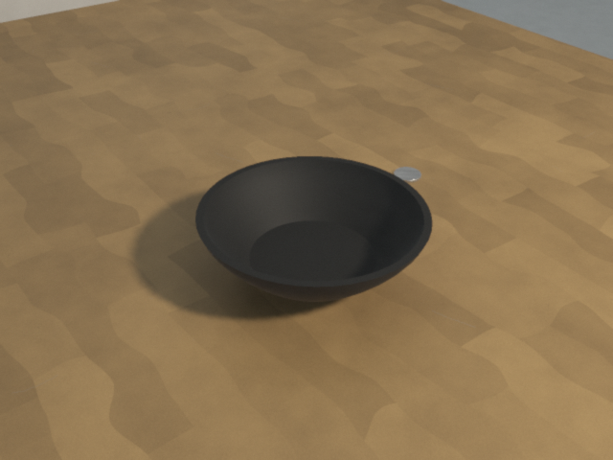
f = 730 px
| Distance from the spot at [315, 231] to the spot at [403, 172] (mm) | 102 mm |
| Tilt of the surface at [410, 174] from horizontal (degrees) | 1° |
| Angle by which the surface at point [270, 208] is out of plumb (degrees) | 45° |
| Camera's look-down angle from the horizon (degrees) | 34° |
